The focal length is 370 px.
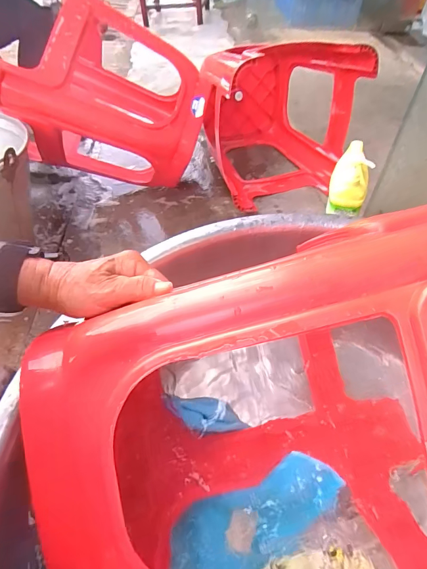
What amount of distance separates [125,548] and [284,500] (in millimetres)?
238

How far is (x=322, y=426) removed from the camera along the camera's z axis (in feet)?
1.720

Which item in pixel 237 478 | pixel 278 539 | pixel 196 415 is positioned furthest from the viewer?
pixel 196 415

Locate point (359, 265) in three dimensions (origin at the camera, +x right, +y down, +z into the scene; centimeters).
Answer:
(11.0, -1.5, 27.7)

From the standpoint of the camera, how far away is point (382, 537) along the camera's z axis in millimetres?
417

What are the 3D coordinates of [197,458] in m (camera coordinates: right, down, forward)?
(-0.021, 0.228, 0.480)

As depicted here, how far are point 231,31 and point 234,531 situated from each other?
2.258m

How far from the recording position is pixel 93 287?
30.7 cm

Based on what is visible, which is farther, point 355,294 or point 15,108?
point 15,108

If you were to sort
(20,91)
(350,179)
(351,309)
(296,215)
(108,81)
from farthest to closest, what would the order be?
1. (108,81)
2. (20,91)
3. (350,179)
4. (296,215)
5. (351,309)

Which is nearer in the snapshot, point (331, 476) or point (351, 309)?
point (351, 309)

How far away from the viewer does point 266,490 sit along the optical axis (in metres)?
0.460

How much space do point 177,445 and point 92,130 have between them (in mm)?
688

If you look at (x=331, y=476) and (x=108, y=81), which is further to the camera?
(x=108, y=81)

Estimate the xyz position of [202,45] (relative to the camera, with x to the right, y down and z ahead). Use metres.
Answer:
(-0.060, -1.259, 1.920)

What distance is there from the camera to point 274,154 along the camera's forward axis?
1.168 metres

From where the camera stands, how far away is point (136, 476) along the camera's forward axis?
0.447m

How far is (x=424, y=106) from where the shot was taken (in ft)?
1.818

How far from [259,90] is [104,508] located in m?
1.164

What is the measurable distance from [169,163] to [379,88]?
92.9cm

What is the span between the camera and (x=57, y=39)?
2.454ft

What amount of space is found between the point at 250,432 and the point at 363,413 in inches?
6.63

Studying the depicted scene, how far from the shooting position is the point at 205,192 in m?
1.077
